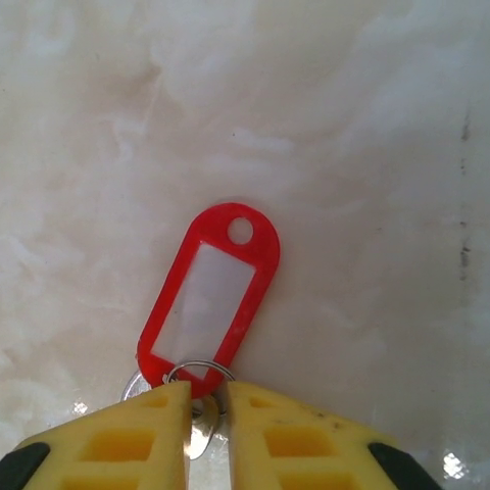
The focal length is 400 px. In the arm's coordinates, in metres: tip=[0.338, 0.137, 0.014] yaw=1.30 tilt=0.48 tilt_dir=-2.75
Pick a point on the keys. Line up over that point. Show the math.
Keys: at (209, 296)
Spot straight below the gripper: (213, 395)
Error right in the picture ≈ -0.001 m
Error up in the picture ≈ 0.023 m
Picture right, in the arm's axes = (cos(yaw), sin(yaw)) = (cos(1.30), sin(1.30)) = (0.267, 0.964)
Picture up, in the arm's axes = (-sin(yaw), cos(yaw)) = (-0.964, 0.267)
Move = error right × picture right + error up × picture up = -0.001 × (0.267, 0.964) + 0.023 × (-0.964, 0.267) = (-0.022, 0.005) m
Target = tip + move = (0.338, 0.137) + (-0.022, 0.005) = (0.316, 0.142) m
Distance to move = √((-0.022)² + 0.005²) = 0.023 m
Already lined up (within 0.02 m)? 0.023 ≥ 0.02, so no
